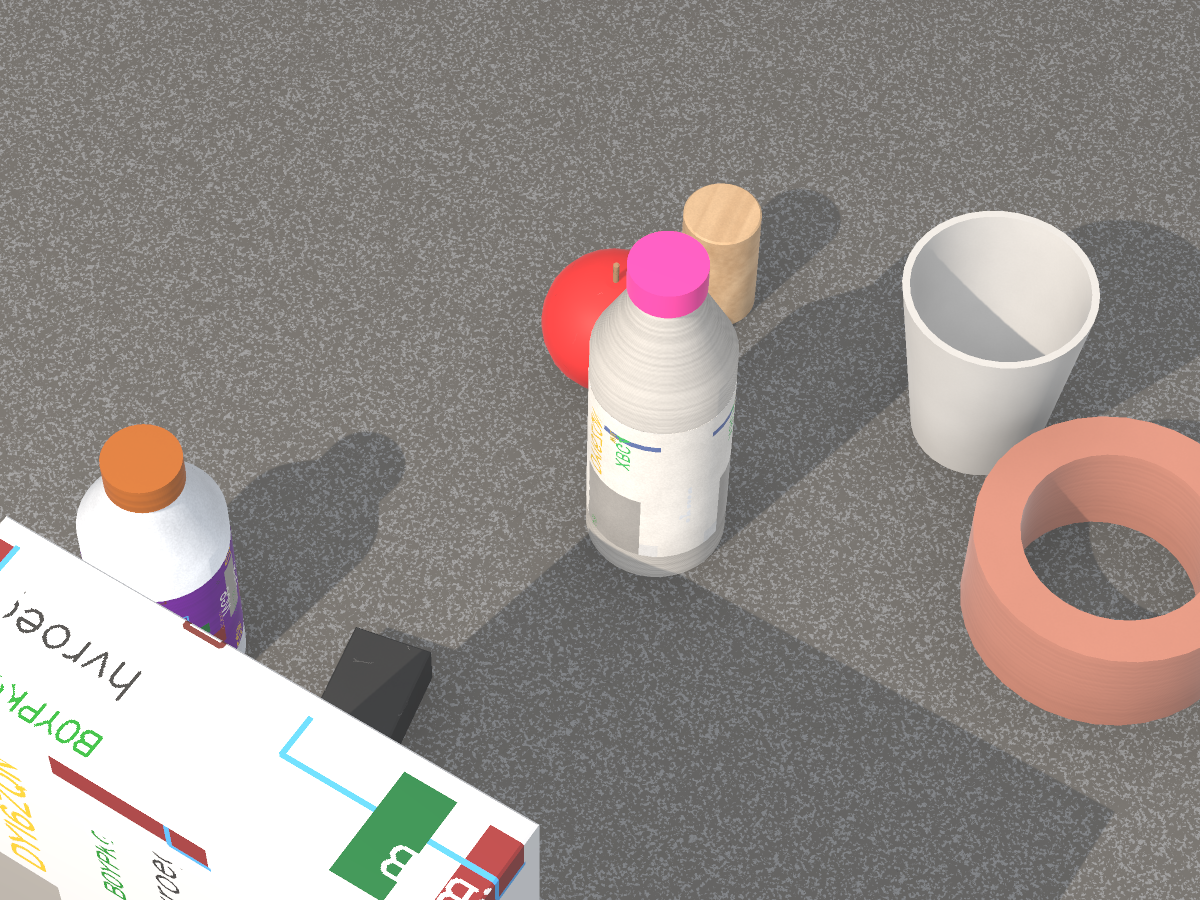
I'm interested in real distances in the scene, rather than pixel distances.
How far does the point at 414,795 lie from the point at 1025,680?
0.410 m

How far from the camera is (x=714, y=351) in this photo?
1212mm

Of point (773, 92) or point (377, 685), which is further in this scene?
point (773, 92)

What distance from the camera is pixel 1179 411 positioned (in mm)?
1361

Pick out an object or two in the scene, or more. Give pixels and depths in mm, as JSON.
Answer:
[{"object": "cylinder", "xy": [727, 243], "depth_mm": 1335}]

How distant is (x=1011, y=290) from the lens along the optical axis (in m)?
1.330

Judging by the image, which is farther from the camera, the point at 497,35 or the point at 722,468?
the point at 497,35

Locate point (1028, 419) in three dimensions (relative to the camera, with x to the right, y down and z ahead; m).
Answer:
(0.170, -0.012, 1.305)

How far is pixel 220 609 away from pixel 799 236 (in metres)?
0.323

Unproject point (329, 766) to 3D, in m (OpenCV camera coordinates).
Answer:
(-0.076, 0.089, 0.928)

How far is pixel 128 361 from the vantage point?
4.485 ft

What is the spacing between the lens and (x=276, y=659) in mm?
1287

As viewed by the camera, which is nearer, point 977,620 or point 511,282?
point 977,620

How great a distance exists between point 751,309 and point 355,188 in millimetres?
181

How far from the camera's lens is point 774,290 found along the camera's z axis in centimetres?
139.3

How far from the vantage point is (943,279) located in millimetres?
1320

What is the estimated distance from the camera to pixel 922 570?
4.314ft

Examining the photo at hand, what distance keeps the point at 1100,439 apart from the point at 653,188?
0.242 meters
